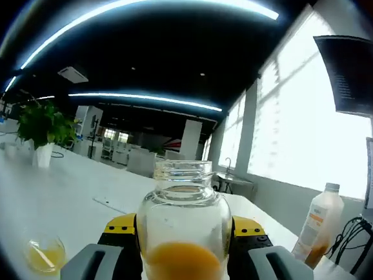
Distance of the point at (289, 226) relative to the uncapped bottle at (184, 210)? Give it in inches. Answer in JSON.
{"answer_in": 45.8}
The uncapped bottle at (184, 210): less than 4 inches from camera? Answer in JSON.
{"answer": true}
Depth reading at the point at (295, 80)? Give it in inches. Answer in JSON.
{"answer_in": 40.5}
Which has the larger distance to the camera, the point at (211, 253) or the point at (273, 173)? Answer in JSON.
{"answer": "point at (273, 173)"}
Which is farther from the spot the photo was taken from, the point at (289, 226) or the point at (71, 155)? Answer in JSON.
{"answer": "point at (71, 155)"}
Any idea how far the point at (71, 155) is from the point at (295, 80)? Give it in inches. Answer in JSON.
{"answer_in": 92.0}
